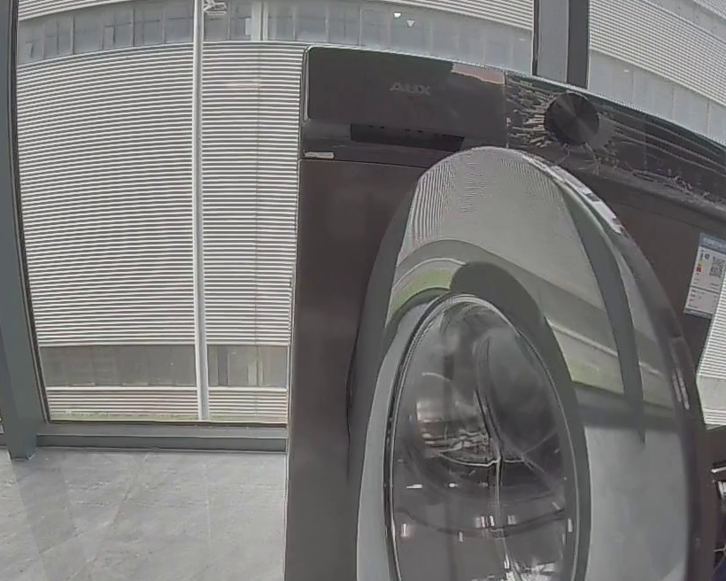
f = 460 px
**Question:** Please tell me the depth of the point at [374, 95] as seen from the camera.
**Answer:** 49.0 centimetres

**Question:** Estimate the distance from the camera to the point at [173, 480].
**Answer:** 104.7 centimetres

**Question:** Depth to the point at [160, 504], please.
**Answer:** 93.2 centimetres

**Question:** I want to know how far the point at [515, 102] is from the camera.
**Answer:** 51.4 centimetres

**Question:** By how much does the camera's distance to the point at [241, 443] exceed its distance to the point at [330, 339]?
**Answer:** 71.1 centimetres

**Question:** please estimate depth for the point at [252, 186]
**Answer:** 121.4 centimetres

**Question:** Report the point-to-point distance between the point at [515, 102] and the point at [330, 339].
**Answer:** 33.4 centimetres

